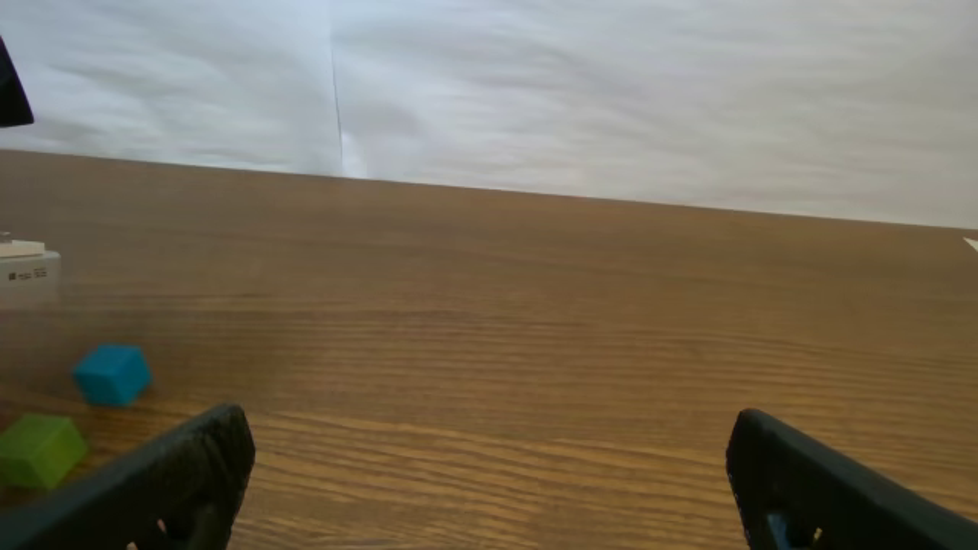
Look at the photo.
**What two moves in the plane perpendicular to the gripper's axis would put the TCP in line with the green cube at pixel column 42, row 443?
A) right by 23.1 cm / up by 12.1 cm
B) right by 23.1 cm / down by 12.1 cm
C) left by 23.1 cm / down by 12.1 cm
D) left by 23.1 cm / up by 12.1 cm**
C) left by 23.1 cm / down by 12.1 cm

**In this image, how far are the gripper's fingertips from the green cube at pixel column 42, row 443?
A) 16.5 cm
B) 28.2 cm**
B) 28.2 cm

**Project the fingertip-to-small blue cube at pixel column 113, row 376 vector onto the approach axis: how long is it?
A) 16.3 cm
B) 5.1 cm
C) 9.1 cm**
A) 16.3 cm

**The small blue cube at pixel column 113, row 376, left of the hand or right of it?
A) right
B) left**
B) left

